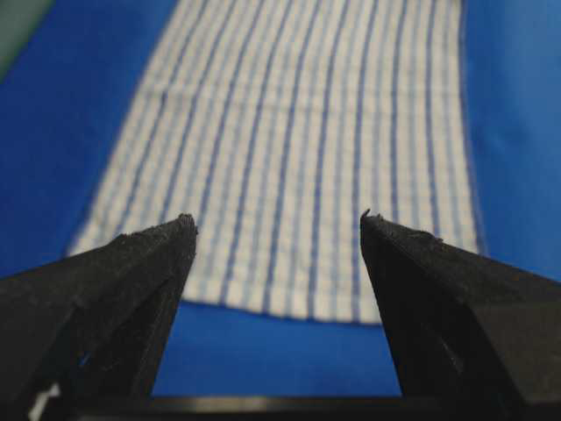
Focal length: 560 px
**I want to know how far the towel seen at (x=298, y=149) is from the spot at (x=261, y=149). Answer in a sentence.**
The Euclidean distance from the towel seen at (x=298, y=149) to the spot at (x=261, y=149) measures 0.028 metres.

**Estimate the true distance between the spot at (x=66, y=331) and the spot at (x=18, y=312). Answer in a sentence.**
The spot at (x=66, y=331) and the spot at (x=18, y=312) are 0.009 metres apart.

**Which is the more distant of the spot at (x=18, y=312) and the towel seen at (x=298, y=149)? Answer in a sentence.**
Measured from the camera, the farther of the spot at (x=18, y=312) and the towel seen at (x=298, y=149) is the towel seen at (x=298, y=149).

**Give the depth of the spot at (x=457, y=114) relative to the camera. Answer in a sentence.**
The spot at (x=457, y=114) is at a depth of 0.434 metres.

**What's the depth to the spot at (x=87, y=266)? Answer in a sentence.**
The camera's distance to the spot at (x=87, y=266) comes out to 0.113 metres.

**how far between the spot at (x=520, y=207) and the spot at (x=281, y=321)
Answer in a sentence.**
The estimated distance from the spot at (x=281, y=321) to the spot at (x=520, y=207) is 0.180 metres.

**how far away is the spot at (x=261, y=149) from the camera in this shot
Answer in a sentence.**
The camera's distance to the spot at (x=261, y=149) comes out to 0.421 metres.

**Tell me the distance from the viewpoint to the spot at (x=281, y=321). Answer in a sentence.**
The spot at (x=281, y=321) is at a depth of 0.332 metres.

